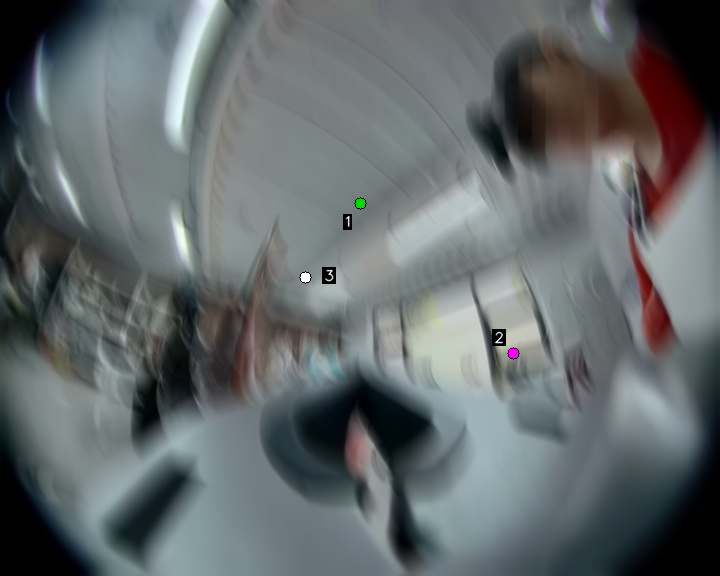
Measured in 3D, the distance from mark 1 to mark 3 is 1.95 meters.
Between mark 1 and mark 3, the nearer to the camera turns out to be mark 1.
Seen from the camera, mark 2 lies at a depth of 2.13 meters.
